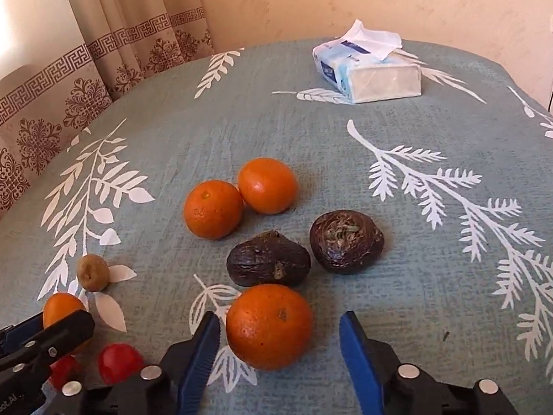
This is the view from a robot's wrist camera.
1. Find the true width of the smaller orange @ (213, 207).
Around 38 millimetres, I'd say.
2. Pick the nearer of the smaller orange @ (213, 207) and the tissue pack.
Pretty sure it's the smaller orange.
